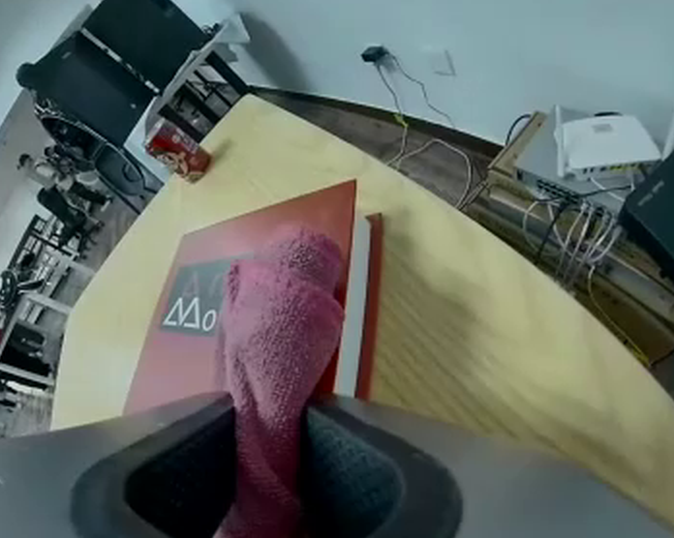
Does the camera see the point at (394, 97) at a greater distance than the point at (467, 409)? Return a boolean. true
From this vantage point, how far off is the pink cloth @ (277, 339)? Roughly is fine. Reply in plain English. That's 4 inches.
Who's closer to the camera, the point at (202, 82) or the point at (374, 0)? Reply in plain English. That would be the point at (374, 0).
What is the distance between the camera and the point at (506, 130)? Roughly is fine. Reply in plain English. Around 31 inches.
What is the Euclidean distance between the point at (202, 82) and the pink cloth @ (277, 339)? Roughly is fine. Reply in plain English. Best guess: 129 inches.
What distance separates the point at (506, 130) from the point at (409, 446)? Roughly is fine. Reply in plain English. Best guess: 39 inches.
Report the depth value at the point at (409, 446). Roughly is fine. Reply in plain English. It's roughly 3 inches from the lens.
